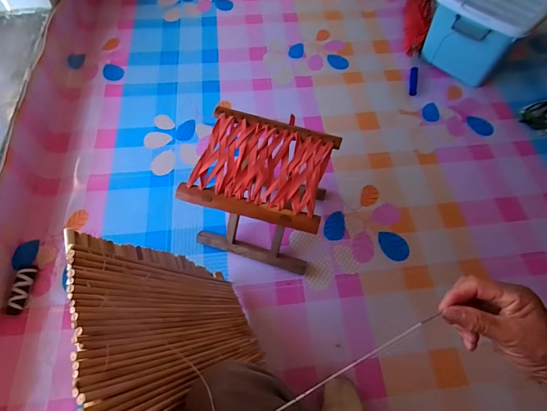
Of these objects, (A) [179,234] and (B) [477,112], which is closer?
(A) [179,234]

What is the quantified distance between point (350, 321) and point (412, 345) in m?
0.165

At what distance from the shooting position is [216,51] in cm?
114.7

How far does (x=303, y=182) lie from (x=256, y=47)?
0.732 m

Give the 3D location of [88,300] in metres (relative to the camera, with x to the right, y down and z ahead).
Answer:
(-0.184, 0.095, 0.328)

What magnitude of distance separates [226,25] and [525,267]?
118.7 centimetres

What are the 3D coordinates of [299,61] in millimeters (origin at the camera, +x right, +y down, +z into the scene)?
(89, -495, 1138)

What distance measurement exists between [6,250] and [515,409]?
1142 mm

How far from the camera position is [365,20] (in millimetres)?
1199

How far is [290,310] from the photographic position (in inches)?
30.36

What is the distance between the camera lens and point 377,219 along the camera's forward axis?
866 mm

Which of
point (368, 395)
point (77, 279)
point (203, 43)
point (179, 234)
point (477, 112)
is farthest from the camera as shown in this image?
point (203, 43)

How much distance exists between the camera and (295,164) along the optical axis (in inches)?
26.38

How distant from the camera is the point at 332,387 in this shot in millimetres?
651

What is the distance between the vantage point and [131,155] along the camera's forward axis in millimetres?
952

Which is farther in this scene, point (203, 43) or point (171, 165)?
point (203, 43)

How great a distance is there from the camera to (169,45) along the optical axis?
1.155 meters

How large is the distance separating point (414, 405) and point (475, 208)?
0.522 metres

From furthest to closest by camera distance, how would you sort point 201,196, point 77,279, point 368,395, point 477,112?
point 477,112, point 368,395, point 201,196, point 77,279

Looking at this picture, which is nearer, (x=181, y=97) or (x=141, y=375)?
(x=141, y=375)

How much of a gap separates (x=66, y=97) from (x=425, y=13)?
1.201m

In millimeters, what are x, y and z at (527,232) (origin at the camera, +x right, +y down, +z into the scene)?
(642, 68, 830)

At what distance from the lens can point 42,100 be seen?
905 millimetres
